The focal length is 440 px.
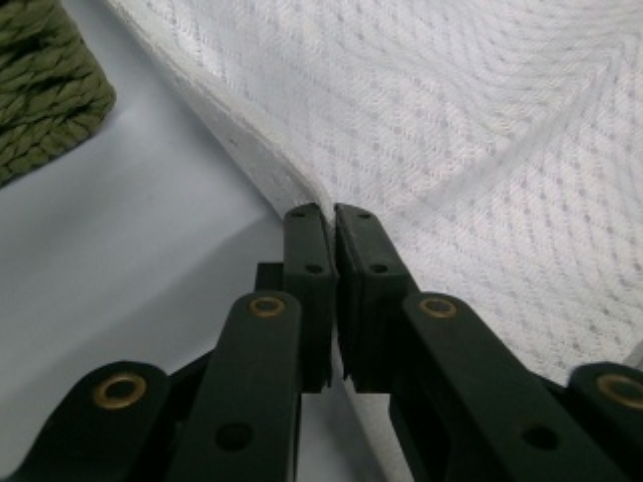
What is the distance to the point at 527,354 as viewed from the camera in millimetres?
109

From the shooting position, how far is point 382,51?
0.128 meters

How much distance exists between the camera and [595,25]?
0.488 feet

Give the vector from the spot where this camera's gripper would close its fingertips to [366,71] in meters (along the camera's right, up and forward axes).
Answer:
(0.009, 0.051, 0.014)

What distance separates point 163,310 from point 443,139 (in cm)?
8.3

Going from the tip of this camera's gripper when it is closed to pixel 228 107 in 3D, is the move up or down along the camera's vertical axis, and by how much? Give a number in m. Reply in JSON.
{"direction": "up", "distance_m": 0.033}

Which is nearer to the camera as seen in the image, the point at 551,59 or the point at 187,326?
the point at 187,326

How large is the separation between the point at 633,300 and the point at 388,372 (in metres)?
0.082

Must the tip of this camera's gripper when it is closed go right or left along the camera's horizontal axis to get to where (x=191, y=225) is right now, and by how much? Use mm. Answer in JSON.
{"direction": "left", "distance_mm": 37}

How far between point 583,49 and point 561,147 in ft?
0.142

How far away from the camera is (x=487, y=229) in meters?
0.115

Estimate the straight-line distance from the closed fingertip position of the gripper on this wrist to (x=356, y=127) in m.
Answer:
0.036

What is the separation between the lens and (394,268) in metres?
0.078

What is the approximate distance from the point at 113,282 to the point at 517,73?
0.129m

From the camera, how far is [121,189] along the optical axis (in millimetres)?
108

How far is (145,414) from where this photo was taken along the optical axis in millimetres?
52

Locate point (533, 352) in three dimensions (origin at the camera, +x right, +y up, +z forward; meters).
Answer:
(0.052, -0.027, 0.109)

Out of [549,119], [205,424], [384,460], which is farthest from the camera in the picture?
[549,119]

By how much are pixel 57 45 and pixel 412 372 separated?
85mm

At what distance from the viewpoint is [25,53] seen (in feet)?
0.251

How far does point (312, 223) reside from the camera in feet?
0.304

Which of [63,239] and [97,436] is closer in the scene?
[97,436]

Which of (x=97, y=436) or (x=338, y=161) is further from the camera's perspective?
(x=338, y=161)

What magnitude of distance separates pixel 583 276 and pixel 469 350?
0.248ft

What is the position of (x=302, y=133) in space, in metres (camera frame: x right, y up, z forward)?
(-0.005, 0.026, 0.107)

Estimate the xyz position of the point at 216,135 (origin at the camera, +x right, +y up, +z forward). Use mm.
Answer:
(-26, 26, 108)

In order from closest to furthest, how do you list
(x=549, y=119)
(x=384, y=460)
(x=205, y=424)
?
(x=205, y=424)
(x=384, y=460)
(x=549, y=119)
